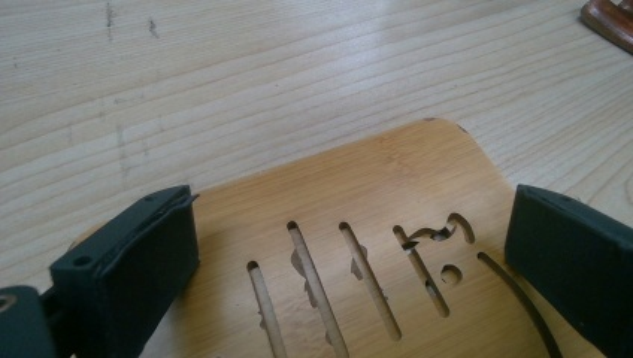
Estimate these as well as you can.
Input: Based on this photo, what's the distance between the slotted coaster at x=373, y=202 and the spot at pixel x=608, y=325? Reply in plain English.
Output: As the crow flies, the slotted coaster at x=373, y=202 to the spot at pixel x=608, y=325 is 64 mm.
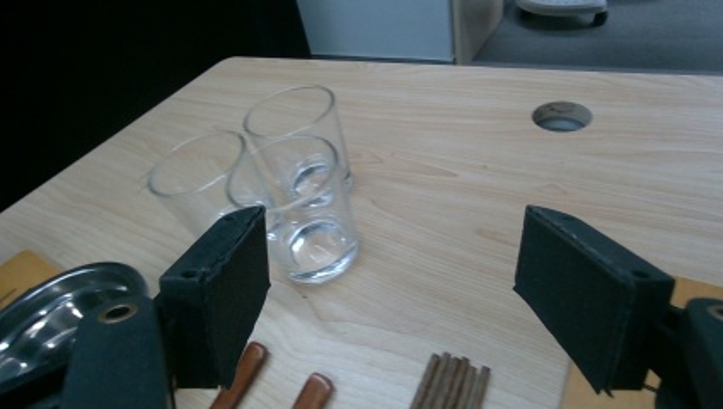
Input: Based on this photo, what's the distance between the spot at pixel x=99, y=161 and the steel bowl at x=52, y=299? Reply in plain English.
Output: As the crow flies, the spot at pixel x=99, y=161 to the steel bowl at x=52, y=299 is 275 mm.
